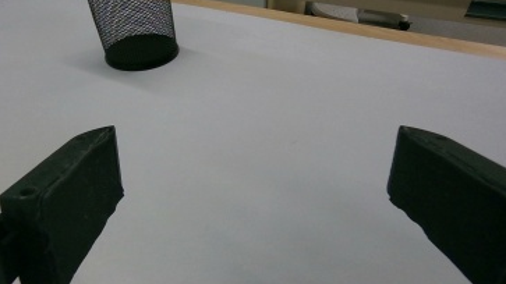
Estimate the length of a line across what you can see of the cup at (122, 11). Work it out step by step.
Physical size ≈ 7.5 cm
Edge pixels: (92, 15), (170, 7)
Apparent size = sqrt((170 - 92)^2 + (15 - 7)^2) = 78 px
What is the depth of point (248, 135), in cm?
23.2
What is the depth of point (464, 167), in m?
0.073
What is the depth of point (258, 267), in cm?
15.3
